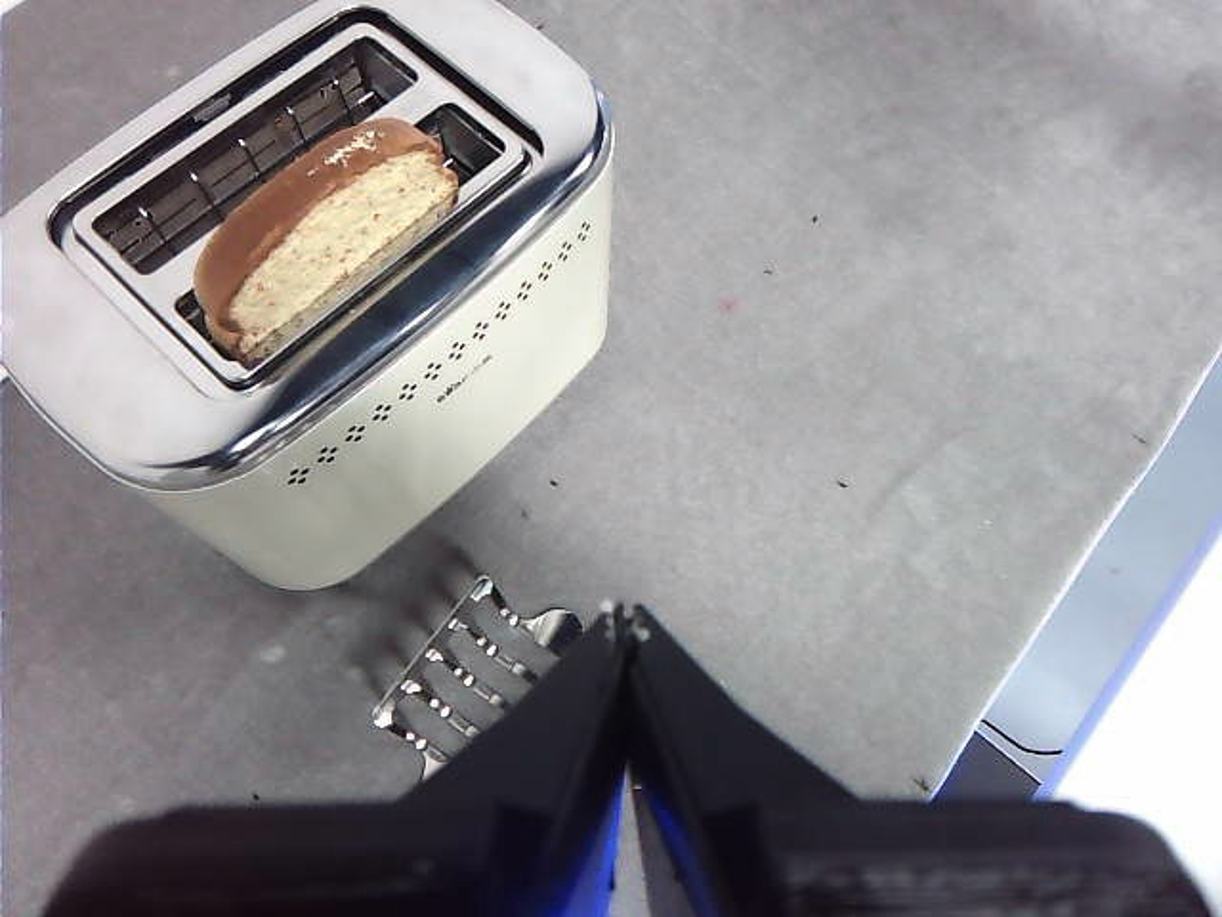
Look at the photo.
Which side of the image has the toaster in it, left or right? Left.
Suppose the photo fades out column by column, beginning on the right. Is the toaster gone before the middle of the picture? No.
